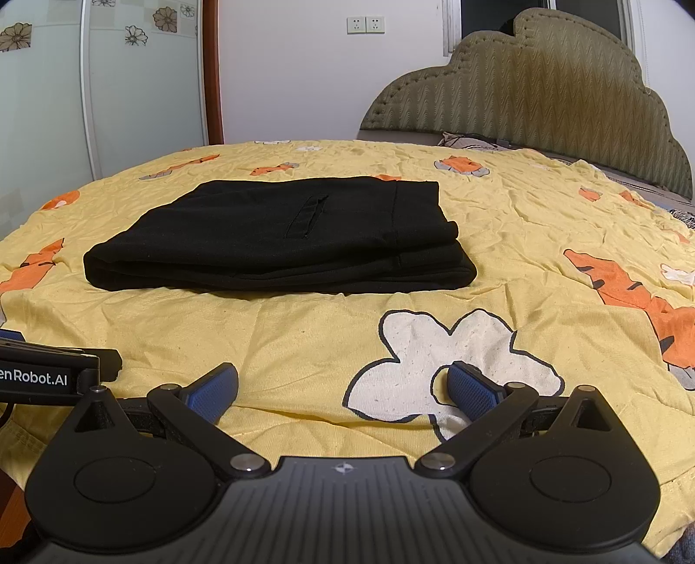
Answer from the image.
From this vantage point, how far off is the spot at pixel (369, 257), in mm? It's roughly 202 mm from the lens.
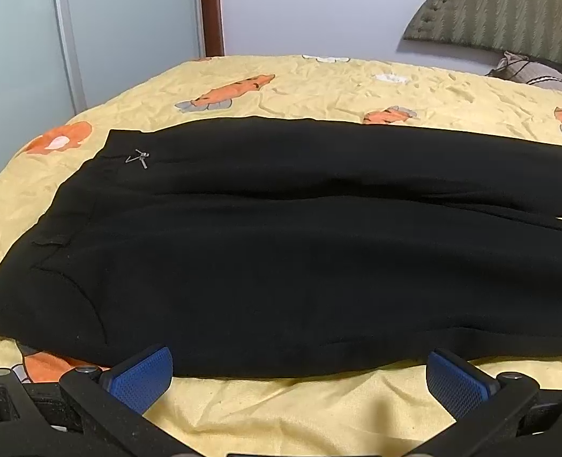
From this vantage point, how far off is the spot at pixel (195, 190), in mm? It's roughly 339 mm from the lens.
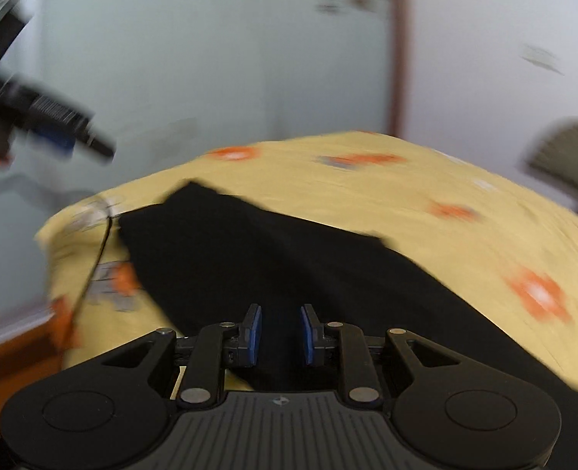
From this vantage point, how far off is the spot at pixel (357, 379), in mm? It's roughly 62 mm from the lens.
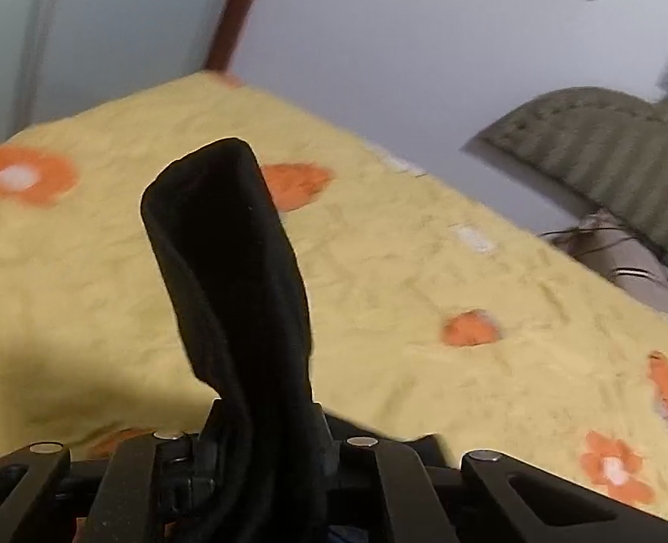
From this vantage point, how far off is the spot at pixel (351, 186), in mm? It's roughly 732 mm from the lens.
